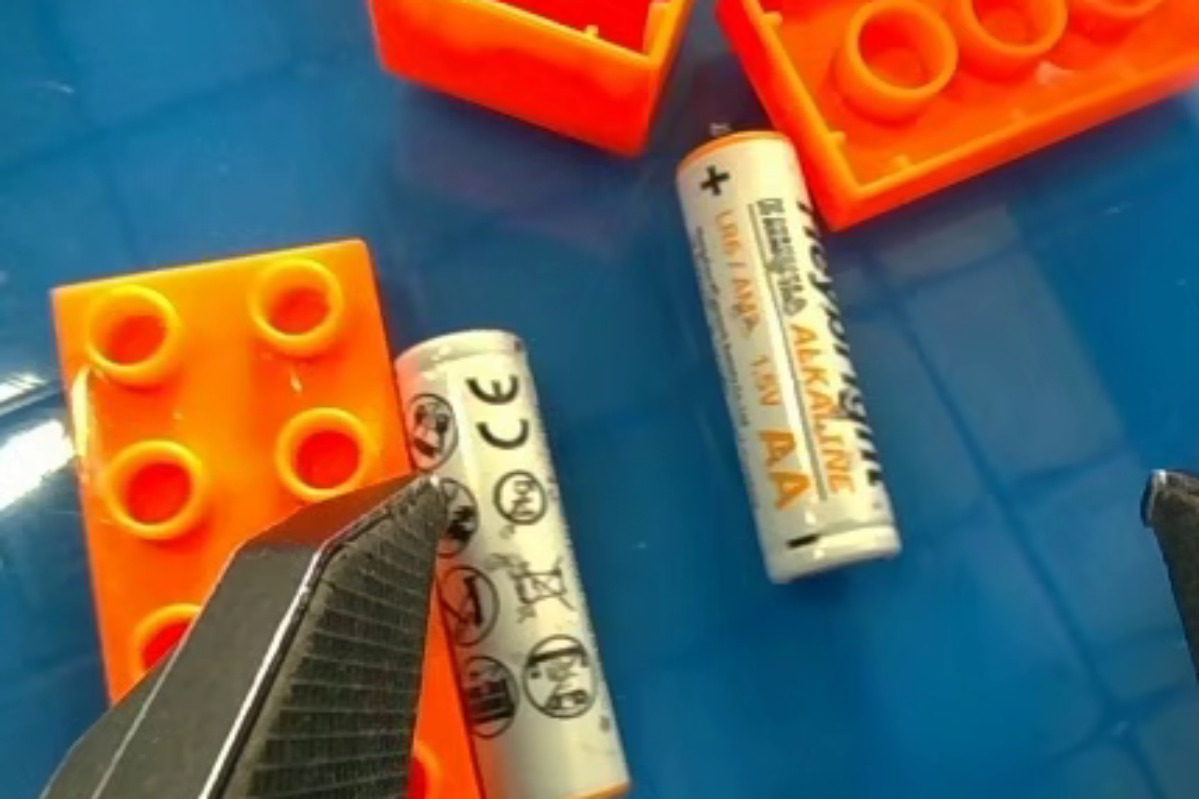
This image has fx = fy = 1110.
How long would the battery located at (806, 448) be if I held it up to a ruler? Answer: 4.9 centimetres
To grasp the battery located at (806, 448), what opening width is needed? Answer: 1.4 centimetres
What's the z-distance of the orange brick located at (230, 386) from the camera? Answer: 11.1 centimetres
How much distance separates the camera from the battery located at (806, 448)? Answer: 11.7 centimetres
